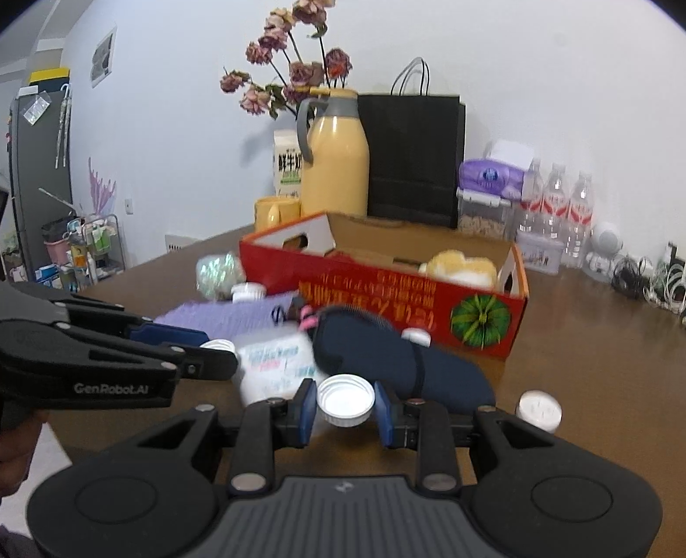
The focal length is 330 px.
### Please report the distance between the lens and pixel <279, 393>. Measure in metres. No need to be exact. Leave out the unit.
0.19

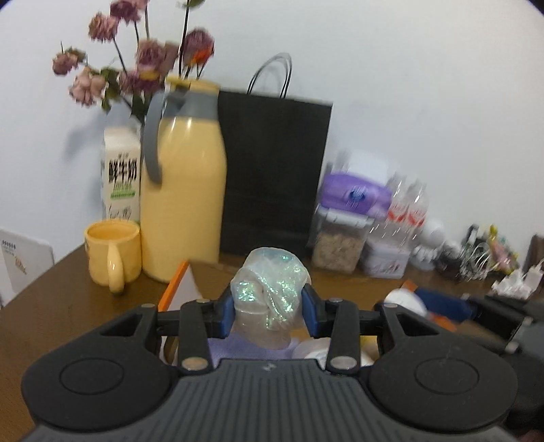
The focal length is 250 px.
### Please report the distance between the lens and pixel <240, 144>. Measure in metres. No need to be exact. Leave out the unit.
0.46

